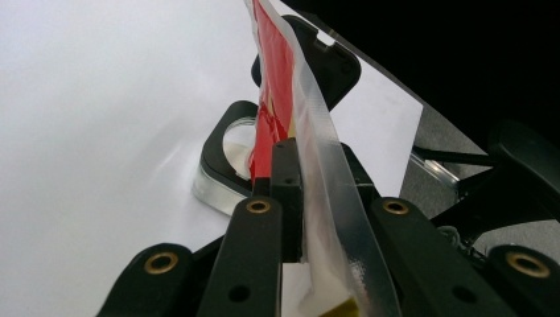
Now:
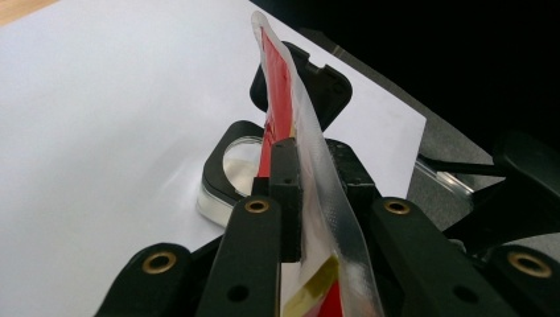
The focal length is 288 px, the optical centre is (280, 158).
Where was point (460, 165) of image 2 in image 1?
[448, 154]
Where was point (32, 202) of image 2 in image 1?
[16, 183]
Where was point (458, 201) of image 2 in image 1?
[444, 189]
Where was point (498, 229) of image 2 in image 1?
[487, 216]
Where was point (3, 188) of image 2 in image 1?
out of view
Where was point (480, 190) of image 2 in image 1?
[465, 179]
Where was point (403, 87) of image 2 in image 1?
[396, 75]
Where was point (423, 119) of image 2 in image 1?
[420, 106]
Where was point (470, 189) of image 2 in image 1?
[456, 177]
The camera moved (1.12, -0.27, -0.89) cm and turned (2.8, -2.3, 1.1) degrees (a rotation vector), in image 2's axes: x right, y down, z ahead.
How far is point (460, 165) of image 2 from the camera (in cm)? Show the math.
In image 1: (448, 154)
Lens distortion: small
With the camera's turn undone = (448, 154) rotated by (-2.8, 2.3, -1.1) degrees = (464, 165)
Shift in x = 464 − 460 = 4 px, too small to triangulate
Estimated depth ≈ 131.9 cm
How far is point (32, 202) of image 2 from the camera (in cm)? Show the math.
In image 1: (16, 183)
Lens distortion: small
With the camera's turn undone = (16, 183) rotated by (-2.8, 2.3, -1.1) degrees = (36, 201)
Shift in x = 36 − 32 = 4 px, too small to triangulate
Estimated depth ≈ 24.7 cm
